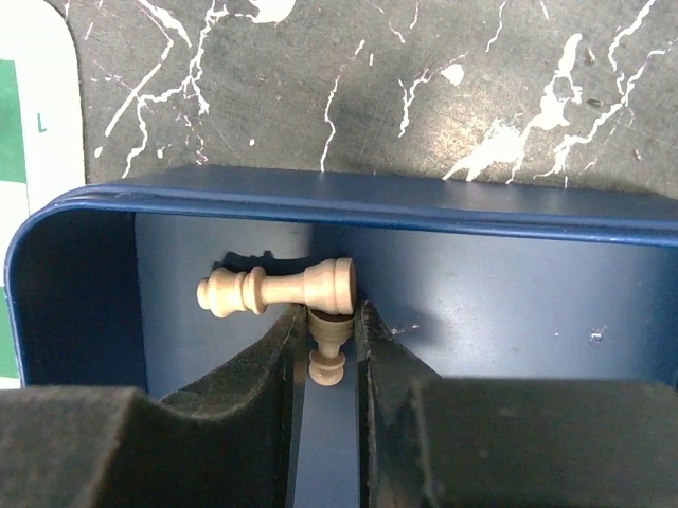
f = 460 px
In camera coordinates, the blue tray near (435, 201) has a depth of 10 centimeters.
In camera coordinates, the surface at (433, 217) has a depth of 9 centimeters.
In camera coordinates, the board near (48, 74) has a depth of 14 centimeters.
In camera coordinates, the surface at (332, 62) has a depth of 14 centimeters.
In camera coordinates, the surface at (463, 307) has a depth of 15 centimeters.
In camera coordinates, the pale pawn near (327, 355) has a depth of 15 centimeters.
